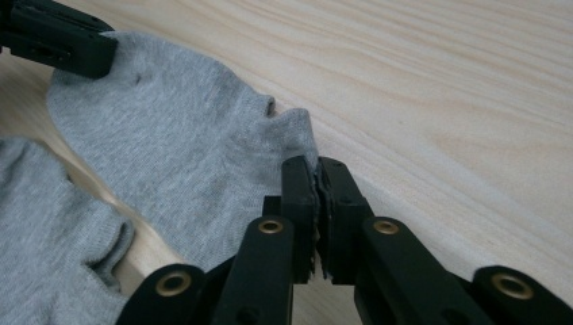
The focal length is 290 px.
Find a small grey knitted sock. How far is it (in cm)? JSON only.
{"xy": [176, 132], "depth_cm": 13.8}
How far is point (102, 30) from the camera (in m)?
0.153
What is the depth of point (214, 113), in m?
0.136
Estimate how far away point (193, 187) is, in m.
0.114
